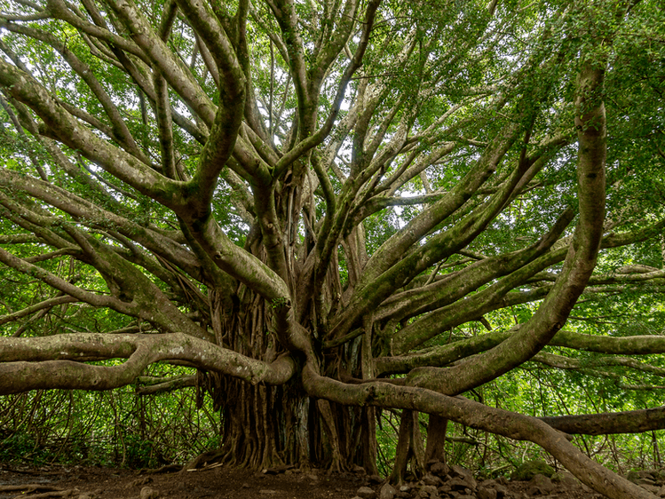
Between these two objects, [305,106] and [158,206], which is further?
[158,206]

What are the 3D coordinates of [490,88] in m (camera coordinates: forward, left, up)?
(5.02, -1.89, 1.94)

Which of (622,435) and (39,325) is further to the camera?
(622,435)

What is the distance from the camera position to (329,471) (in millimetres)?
4674

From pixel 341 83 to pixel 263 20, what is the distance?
1.79m

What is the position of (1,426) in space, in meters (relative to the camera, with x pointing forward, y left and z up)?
(5.35, 4.45, -2.38)

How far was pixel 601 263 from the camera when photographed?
18.8 feet

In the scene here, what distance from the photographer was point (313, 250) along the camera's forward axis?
5326 mm

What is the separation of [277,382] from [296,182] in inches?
96.8

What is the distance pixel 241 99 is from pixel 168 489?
3.66 meters

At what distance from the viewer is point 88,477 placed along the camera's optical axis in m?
5.00

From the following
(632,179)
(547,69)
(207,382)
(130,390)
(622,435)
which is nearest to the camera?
(547,69)

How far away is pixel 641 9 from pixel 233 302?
4.74 meters

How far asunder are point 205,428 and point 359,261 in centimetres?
468

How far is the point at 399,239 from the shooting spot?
217 inches

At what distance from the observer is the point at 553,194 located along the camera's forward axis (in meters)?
4.31

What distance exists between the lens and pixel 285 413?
16.6 feet

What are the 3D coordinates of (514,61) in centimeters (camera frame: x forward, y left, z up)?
(397, -172, 178)

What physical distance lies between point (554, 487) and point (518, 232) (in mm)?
3188

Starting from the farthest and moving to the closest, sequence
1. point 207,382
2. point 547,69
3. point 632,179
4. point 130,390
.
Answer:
1. point 130,390
2. point 207,382
3. point 632,179
4. point 547,69

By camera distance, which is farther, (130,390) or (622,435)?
(622,435)

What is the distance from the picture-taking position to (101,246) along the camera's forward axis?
15.6ft

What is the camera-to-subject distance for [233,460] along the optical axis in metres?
5.02
